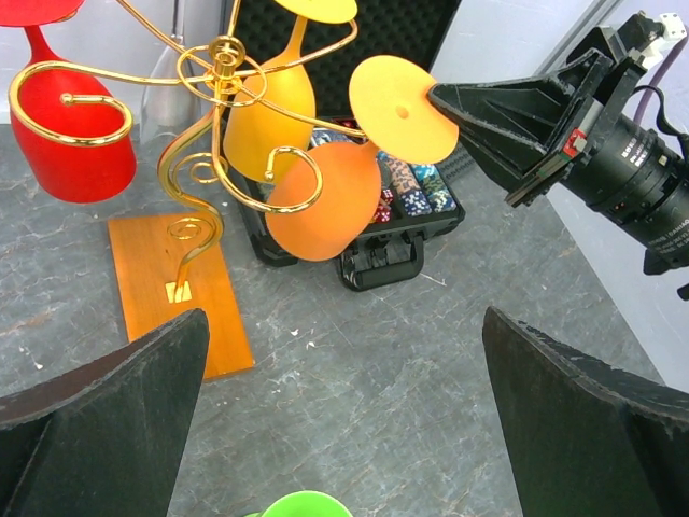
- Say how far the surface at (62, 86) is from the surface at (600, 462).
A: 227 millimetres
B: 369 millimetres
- B
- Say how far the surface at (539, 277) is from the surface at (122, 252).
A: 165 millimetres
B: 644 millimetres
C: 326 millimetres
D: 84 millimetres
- B
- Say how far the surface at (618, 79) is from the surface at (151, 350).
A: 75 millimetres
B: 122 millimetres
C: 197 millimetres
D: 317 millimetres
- D
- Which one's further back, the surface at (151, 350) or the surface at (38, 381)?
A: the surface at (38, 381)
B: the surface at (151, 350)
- A
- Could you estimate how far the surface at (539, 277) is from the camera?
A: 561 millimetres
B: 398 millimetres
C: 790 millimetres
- C
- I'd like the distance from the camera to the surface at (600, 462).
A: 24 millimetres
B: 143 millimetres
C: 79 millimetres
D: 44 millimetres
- C
